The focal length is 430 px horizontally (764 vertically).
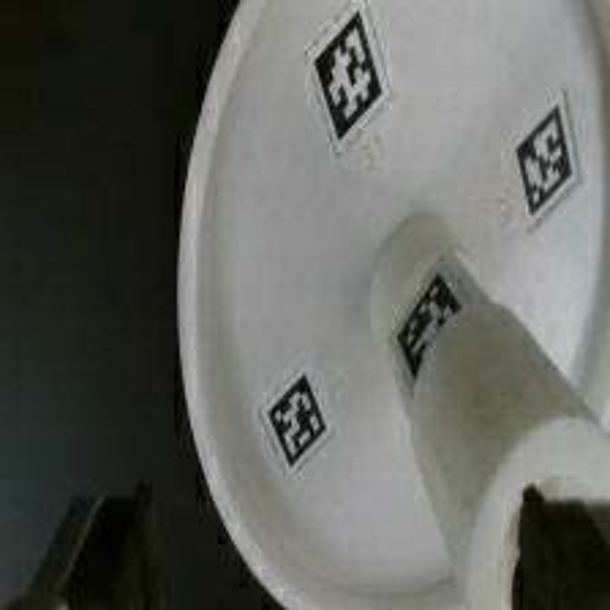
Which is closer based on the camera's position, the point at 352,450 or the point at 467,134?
the point at 467,134

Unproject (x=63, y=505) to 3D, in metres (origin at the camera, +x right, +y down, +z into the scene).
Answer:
(-0.111, 0.052, 0.196)

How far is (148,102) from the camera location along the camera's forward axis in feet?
0.54

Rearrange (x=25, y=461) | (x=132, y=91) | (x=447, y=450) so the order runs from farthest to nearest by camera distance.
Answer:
(x=25, y=461) > (x=132, y=91) > (x=447, y=450)

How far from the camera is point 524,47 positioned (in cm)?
17.4

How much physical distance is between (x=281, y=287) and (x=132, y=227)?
6.2 centimetres

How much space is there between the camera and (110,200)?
0.560ft

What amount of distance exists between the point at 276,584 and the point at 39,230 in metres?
0.13

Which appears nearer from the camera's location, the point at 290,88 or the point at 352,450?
the point at 290,88

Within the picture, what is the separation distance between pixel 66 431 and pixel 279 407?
0.09 metres

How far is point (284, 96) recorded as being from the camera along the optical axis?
166mm

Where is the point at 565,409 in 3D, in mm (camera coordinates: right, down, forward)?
(59, 14, 100)

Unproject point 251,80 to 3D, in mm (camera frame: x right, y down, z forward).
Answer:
(-22, -47, 163)

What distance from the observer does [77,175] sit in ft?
0.55

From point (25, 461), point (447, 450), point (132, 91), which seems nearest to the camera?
point (447, 450)

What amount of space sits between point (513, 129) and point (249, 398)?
130mm

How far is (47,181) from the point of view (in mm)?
166

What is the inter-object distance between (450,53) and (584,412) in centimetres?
9.9

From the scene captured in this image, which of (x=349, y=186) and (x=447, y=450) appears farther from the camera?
(x=349, y=186)

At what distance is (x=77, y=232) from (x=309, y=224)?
0.09 metres

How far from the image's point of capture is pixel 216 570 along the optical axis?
0.700 feet

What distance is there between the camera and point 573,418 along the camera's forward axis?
0.10 meters

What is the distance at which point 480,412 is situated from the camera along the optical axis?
110 mm
